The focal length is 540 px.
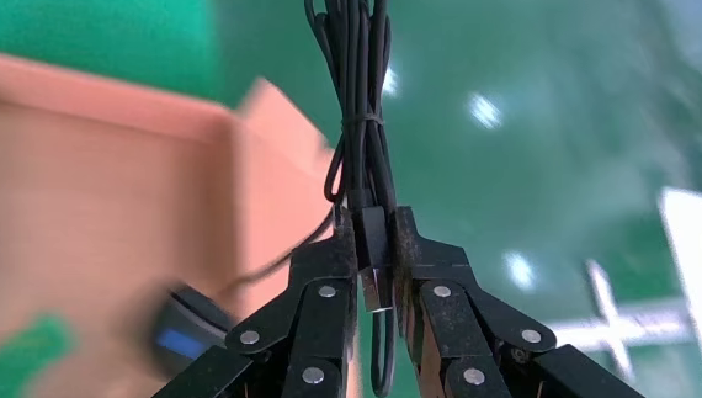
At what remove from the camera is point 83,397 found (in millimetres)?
330

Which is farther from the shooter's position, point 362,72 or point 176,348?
point 176,348

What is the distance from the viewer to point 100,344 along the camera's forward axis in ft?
1.136

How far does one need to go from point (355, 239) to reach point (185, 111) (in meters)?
0.298

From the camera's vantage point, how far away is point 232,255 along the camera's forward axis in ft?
1.387

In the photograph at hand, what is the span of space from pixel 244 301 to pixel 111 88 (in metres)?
0.184

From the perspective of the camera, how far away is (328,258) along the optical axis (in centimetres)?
12.7

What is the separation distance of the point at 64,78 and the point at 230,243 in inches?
6.55

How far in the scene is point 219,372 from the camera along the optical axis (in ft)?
0.293

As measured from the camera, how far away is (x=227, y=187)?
1.416 feet

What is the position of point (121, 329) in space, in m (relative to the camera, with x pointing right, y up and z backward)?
(-0.156, -0.089, -0.357)

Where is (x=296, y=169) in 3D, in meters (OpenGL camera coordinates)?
(-0.050, 0.027, -0.489)

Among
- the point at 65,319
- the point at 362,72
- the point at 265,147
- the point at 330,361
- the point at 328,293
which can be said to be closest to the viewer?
the point at 330,361

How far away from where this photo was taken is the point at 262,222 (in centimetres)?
44.8

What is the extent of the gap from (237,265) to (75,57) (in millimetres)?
195

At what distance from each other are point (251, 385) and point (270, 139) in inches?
15.77

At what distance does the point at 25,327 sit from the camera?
1.050 feet

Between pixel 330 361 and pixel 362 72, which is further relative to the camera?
pixel 362 72

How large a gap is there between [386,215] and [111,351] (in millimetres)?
277

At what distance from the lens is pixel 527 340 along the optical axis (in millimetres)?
99

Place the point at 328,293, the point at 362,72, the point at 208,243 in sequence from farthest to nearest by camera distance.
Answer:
1. the point at 208,243
2. the point at 362,72
3. the point at 328,293

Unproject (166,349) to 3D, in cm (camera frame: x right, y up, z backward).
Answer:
(-13.1, -10.7, -37.4)
